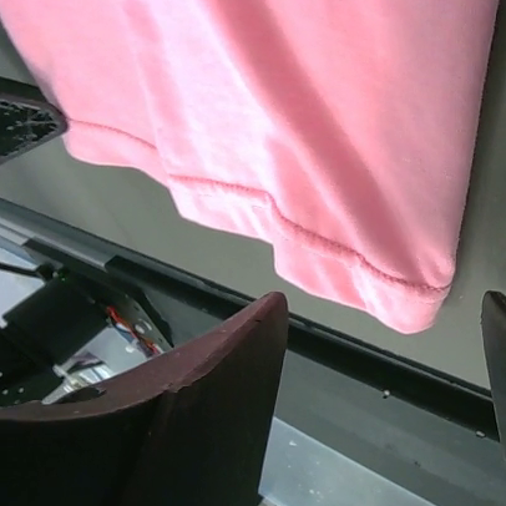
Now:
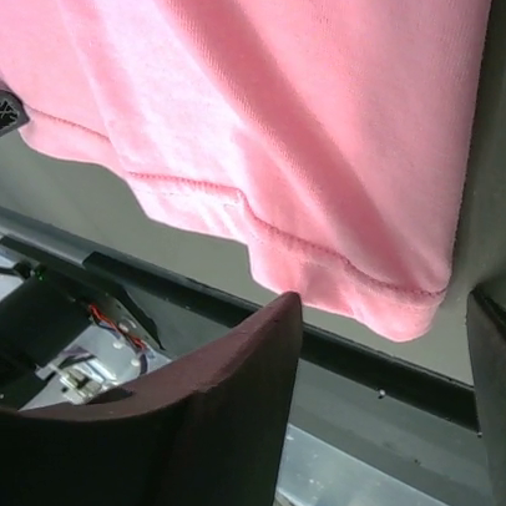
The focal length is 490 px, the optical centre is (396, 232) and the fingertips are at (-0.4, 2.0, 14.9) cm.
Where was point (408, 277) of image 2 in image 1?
[416, 273]
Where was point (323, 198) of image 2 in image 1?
[343, 199]
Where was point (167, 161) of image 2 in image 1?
[205, 165]
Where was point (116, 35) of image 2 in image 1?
[173, 55]
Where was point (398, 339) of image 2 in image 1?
[405, 331]
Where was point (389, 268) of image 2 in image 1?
[399, 264]
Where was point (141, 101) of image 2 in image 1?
[187, 111]
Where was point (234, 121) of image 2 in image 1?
[269, 130]
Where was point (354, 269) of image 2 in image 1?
[368, 265]
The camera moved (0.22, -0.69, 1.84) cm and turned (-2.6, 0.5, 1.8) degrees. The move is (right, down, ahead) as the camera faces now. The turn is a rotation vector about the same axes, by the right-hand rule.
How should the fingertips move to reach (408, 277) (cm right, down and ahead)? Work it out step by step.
Match in image 1: (416, 273)
Lens distortion: small
With the camera's turn undone = (416, 273) rotated by (2.6, -0.5, -1.8) degrees = (413, 250)
Parallax in y = 250 - 277 = -27 px
Pixels from centre = 250 - 232 = 18 px
Depth = (focal length * move down - pixels from centre * move ahead) / parallax = (490 * (-0.69) - 18 * 1.84) / (-27) = (-338.1 - 33.12) / (-27) = -371.22 / (-27) = 13.7 cm
Right of the camera = (x - centre x) * depth / focal length = (408 - 396) * 13.7 / 490 = 0.3 cm
Down from the camera = (y - centre y) * depth / focal length = (277 - 232) * 13.7 / 490 = 1.3 cm
Offset = (right, down, depth) - fingertips = (0.3, 1.3, 13.7) - (-0.4, 2.0, 14.9) = (0.7, -0.7, -1.2) cm
Would the fingertips close on that exact spot? maybe
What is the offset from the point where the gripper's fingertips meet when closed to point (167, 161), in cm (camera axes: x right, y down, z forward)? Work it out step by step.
Match in image 1: (205, 165)
Lens distortion: small
With the camera's turn undone = (205, 165) rotated by (2.6, -0.5, -1.8) degrees = (196, 148)
Parallax in x = 196 - 167 = 29 px
Pixels from centre = 196 - 396 = -200 px
Depth = (focal length * move right - pixels from centre * move ahead) / parallax = (490 * 0.22 - (-200) * 1.84) / 29 = (107.8 - (-368)) / 29 = 475.8 / 29 = 16.4 cm
Right of the camera = (x - centre x) * depth / focal length = (167 - 396) * 16.4 / 490 = -7.7 cm
Down from the camera = (y - centre y) * depth / focal length = (161 - 232) * 16.4 / 490 = -2.4 cm
Offset = (right, down, depth) - fingertips = (-7.7, -2.4, 16.4) - (-0.4, 2.0, 14.9) = (-7.3, -4.4, 1.5) cm
Would the fingertips close on that exact spot? no
